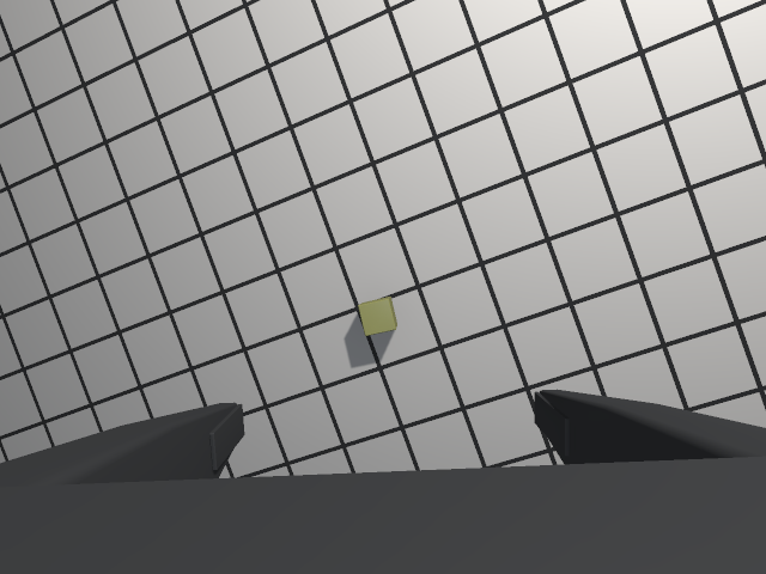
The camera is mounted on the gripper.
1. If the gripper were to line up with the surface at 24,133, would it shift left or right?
left
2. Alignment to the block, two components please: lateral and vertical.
left: 0.5 cm, then up: 1.1 cm
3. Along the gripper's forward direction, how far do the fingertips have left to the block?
11.5 cm
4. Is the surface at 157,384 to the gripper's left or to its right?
left
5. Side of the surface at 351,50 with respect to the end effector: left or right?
left
